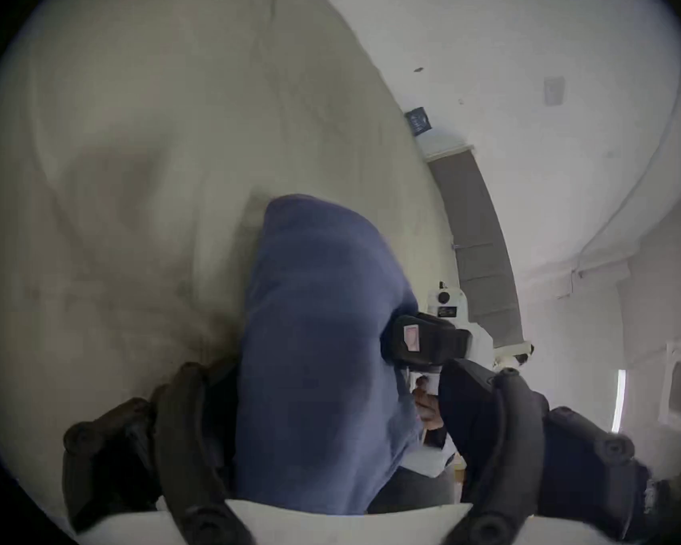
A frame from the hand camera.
Input: Compute the depth of the spot at pixel 422,183 in camera coordinates. Answer in centimetres. Answer in JSON.
Output: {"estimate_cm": 74.2}
Input: Compute the depth of the spot at pixel 186,184 in camera coordinates. Answer in centimetres. Answer in JSON.
Output: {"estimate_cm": 7.8}
Input: Compute the depth of the spot at pixel 312,188 in camera coordinates. Answer in centimetres. Answer in JSON.
Output: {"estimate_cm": 15.9}
Input: Compute the depth of the spot at pixel 447,191 in camera coordinates. Answer in centimetres. Answer in JSON.
Output: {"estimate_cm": 110.9}
Input: Compute the depth of the spot at pixel 526,174 in camera coordinates. Answer in centimetres. Answer in JSON.
Output: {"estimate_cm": 129.7}
Input: Compute the depth of the spot at pixel 541,360 in camera coordinates. Answer in centimetres. Answer in JSON.
Output: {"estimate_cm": 340.6}
Input: Please determine how far apart the spot at pixel 526,174 and the spot at pixel 422,183 are. Answer in centimetres. Answer in JSON.
Output: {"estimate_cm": 139.4}
Input: How distant is the spot at pixel 541,360 from the spot at pixel 423,167? Answer in centimetres. Answer in JSON.
Output: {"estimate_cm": 527.8}
